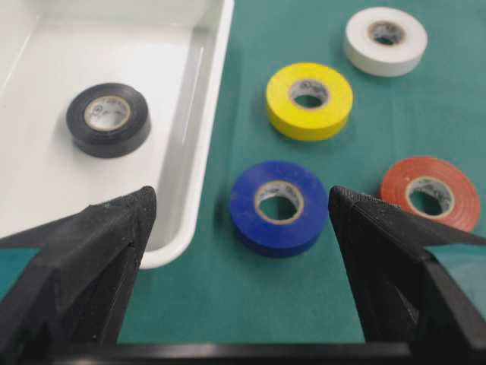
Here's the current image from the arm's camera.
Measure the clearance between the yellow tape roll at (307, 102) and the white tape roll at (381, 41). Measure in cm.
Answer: 3.3 cm
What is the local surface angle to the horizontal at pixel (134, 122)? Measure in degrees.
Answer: 5 degrees
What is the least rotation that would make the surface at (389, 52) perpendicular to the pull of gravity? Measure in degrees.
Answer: 1 degree
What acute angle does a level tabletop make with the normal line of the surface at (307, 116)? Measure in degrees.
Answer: 89 degrees
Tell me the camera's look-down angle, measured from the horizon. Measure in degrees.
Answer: 59 degrees
